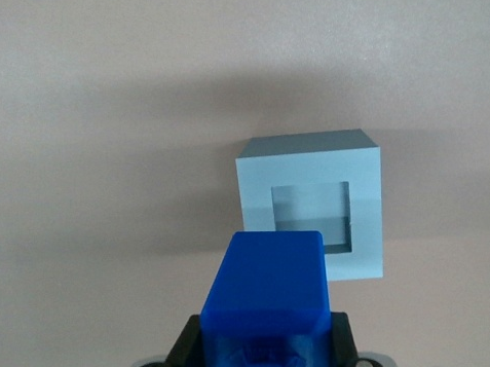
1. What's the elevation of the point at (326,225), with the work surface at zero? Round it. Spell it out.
Seven centimetres.
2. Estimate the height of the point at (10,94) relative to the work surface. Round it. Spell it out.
Zero centimetres.
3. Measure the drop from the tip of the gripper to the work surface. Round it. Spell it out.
Nineteen centimetres.
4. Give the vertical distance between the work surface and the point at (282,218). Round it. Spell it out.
Seven centimetres.
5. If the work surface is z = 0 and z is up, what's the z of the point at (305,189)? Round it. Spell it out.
Seven centimetres.
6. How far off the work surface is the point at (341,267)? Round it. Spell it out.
Eight centimetres.
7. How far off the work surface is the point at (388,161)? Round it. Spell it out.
Zero centimetres.
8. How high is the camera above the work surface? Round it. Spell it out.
Thirty-two centimetres.
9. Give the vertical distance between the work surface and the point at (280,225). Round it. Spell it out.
Seven centimetres.
